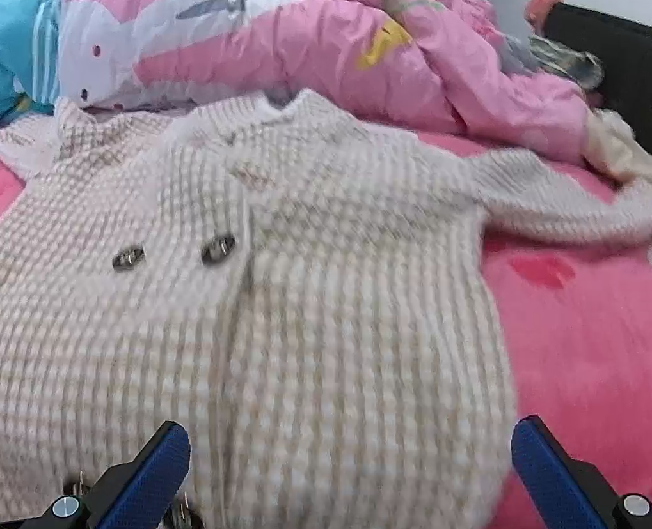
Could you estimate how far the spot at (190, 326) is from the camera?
Approximately 21.0 centimeters
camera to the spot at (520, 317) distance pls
Approximately 27.8 centimeters
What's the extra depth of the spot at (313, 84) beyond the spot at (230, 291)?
Approximately 32.1 centimeters
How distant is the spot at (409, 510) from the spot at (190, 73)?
Approximately 61.4 centimeters
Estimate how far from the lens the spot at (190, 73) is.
Approximately 53.3 centimeters
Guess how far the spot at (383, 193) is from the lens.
Approximately 31.3 centimeters
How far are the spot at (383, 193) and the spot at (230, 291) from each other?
Approximately 15.0 centimeters
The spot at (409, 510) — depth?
Approximately 17.1 centimeters
